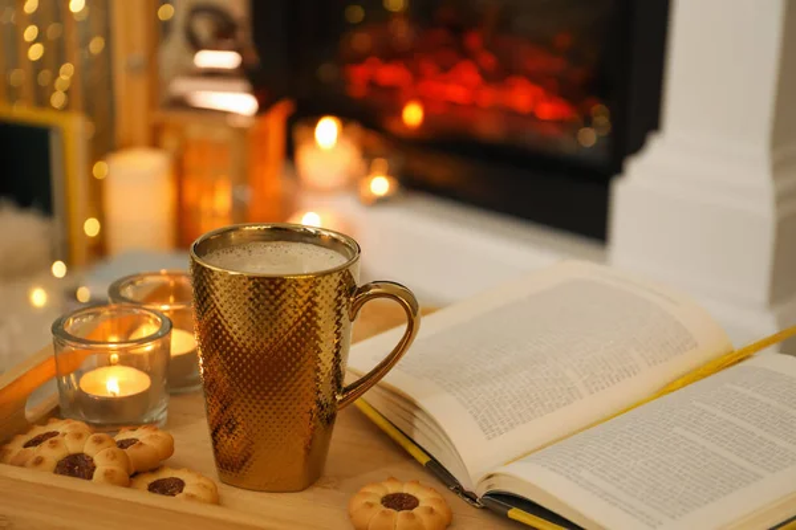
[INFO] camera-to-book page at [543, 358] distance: 85.1 centimeters.
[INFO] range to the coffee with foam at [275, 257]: 78.8 centimeters.
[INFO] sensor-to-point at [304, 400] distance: 76.0 centimeters.
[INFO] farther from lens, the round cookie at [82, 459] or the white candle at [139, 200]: The white candle.
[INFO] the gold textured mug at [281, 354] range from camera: 74.4 centimeters.
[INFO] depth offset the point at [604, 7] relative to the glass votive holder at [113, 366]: 79.2 centimeters.
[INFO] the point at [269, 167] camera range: 187.3 centimeters.
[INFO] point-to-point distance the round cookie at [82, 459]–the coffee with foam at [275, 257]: 13.0 centimeters.
